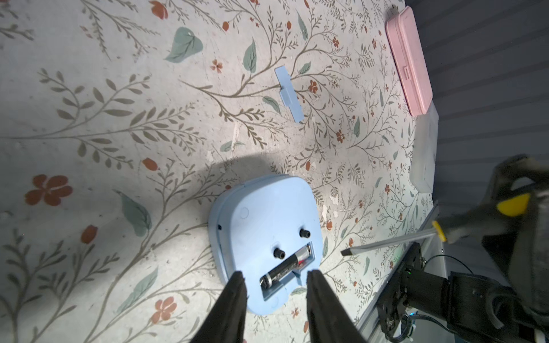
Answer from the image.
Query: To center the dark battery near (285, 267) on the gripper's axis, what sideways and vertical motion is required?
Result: 9 mm right, then 41 mm down
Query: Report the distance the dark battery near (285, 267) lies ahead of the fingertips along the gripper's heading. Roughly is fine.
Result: approximately 39 mm
